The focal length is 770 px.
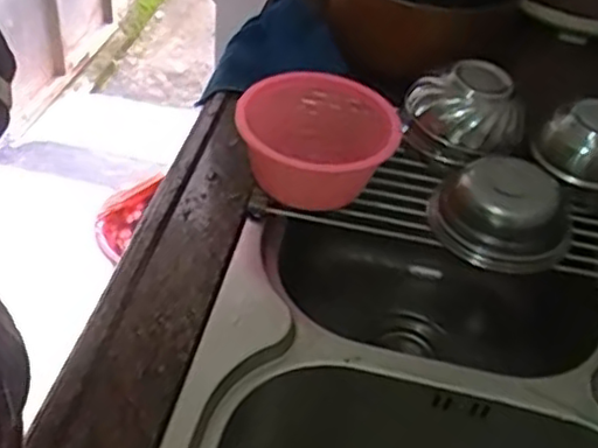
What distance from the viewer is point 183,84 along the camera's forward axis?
7.609 ft

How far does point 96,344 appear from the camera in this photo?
0.60m

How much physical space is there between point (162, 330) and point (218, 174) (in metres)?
0.20

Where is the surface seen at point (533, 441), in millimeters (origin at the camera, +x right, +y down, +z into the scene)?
(188, 175, 633)

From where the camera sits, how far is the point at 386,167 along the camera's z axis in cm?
78.5

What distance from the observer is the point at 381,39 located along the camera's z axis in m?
0.85

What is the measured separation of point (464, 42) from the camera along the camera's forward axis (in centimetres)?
80.3

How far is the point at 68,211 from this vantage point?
1753mm

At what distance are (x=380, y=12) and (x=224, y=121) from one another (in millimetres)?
205

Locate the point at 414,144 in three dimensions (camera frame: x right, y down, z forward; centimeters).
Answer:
(11.6, -8.1, 78.7)

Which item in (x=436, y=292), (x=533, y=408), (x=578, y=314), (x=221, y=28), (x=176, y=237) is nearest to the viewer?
(x=533, y=408)

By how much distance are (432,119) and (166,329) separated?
33.7 cm

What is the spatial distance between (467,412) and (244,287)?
0.21 meters

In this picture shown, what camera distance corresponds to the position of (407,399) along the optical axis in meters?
0.66

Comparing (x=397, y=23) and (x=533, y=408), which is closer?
(x=533, y=408)

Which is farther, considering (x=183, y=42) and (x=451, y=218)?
(x=183, y=42)

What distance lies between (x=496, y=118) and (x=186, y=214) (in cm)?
31.9

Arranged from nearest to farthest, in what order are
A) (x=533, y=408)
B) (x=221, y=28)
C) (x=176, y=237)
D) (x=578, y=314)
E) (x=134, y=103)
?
(x=533, y=408) → (x=176, y=237) → (x=578, y=314) → (x=221, y=28) → (x=134, y=103)

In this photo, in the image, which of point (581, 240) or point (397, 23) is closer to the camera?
point (581, 240)

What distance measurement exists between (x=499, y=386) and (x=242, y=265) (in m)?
0.24

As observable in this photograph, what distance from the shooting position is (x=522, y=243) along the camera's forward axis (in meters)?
0.68

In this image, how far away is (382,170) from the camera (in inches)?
30.76

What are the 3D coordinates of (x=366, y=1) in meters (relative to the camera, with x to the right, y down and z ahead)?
(0.074, -0.246, 0.857)
